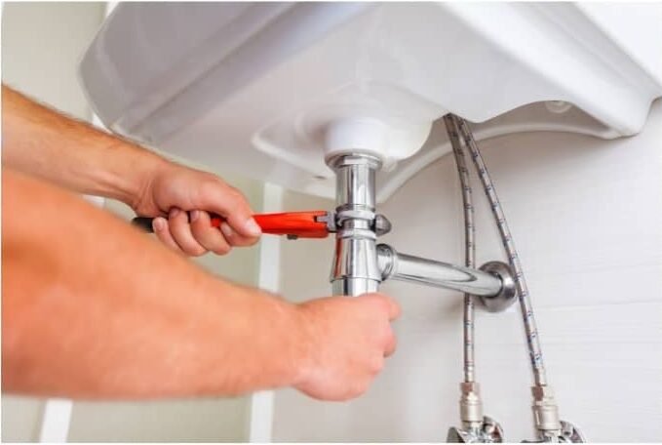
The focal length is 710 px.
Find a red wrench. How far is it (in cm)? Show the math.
Pixel: (276, 223)
Edge pixels: (132, 222), (332, 225)
Size in pixels = √((332 − 132)² + (225 − 222)²) = 200 px
Actual size ≈ 21.8 cm
Depth = focal length × actual size / size in pixels = 710 × 21.8 / 200 = 77.4 cm
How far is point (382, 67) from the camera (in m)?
0.659
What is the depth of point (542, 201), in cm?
90.7
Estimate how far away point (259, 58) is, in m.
0.644
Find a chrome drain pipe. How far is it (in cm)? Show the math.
Pixel: (355, 225)
Edge pixels: (355, 154), (355, 295)
Size in pixels = 295 − 154 = 141 px
Actual size ≈ 15.0 cm
Depth = focal length × actual size / size in pixels = 710 × 15.0 / 141 = 75.5 cm
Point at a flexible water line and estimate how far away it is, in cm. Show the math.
Pixel: (509, 252)
Edge pixels: (462, 119), (546, 383)
Size in pixels = √((546 − 462)² + (383 − 119)²) = 277 px
Actual size ≈ 32.6 cm
Depth = focal length × actual size / size in pixels = 710 × 32.6 / 277 = 83.6 cm
